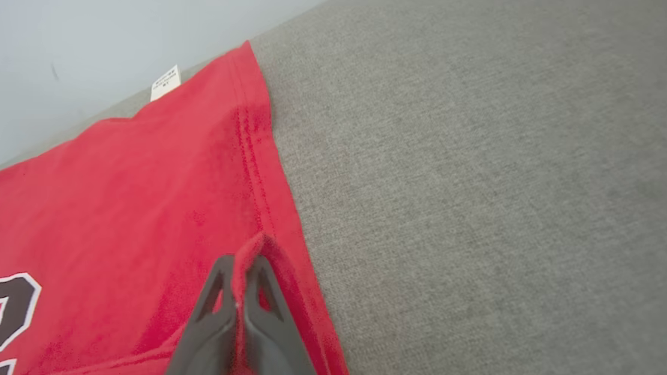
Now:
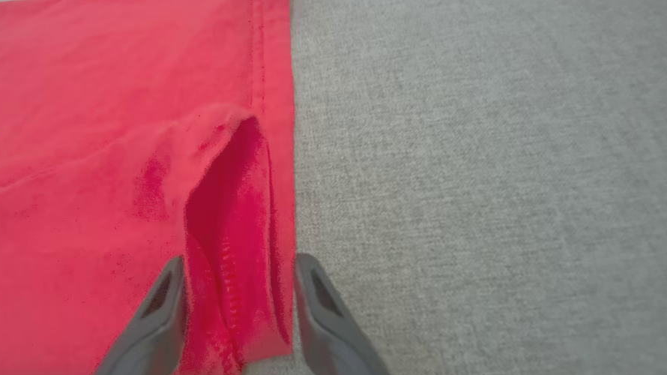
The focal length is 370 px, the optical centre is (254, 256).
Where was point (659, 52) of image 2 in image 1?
out of view
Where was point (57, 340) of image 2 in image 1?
out of view
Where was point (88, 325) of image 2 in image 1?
out of view
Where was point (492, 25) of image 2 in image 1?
[556, 366]
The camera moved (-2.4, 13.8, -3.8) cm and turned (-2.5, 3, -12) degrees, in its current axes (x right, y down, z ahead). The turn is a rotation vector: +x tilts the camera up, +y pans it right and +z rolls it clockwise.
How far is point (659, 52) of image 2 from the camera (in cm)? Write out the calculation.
Match in image 1: out of view, so can't triangulate
Depth: about 12.6 cm
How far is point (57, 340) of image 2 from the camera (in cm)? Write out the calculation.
Match in image 1: out of view, so can't triangulate
Depth: about 12.1 cm
